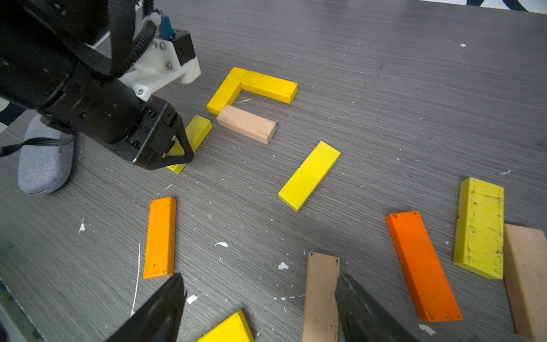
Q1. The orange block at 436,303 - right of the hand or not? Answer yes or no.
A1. Yes

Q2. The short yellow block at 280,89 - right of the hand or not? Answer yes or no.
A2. Yes

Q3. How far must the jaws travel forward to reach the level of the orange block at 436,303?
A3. 1.6 inches.

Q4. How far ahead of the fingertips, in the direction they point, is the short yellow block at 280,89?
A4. Close to 10.2 inches.

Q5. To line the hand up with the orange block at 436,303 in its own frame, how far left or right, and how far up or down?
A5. The sideways and vertical offset from the gripper's axis to the orange block at 436,303 is 5.9 inches to the right and 3.2 inches down.

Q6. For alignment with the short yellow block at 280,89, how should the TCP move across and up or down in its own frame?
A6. It's 0.9 inches to the right and 2.5 inches up.

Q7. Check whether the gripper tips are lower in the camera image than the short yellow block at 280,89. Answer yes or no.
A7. Yes.

